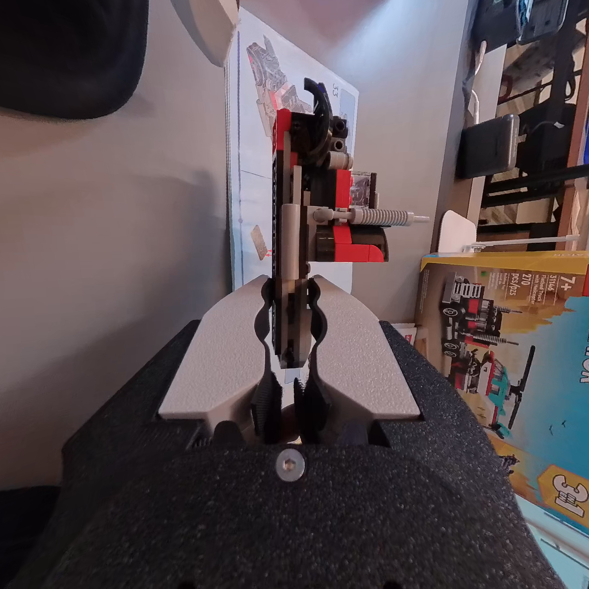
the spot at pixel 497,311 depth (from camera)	28.3 centimeters
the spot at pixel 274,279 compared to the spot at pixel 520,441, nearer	The spot at pixel 274,279
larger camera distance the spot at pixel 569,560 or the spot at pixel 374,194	The spot at pixel 569,560
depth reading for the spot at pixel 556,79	122.2 centimeters
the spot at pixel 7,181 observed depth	10.4 centimeters
